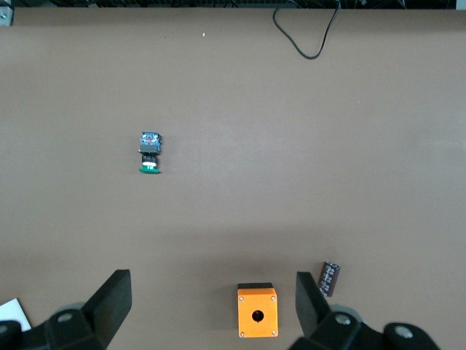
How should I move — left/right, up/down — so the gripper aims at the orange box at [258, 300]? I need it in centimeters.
To point right at the orange box, I need to shift 5.7 cm to the right and 21.0 cm down.

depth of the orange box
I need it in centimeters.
The orange box sits 51.9 cm from the camera.

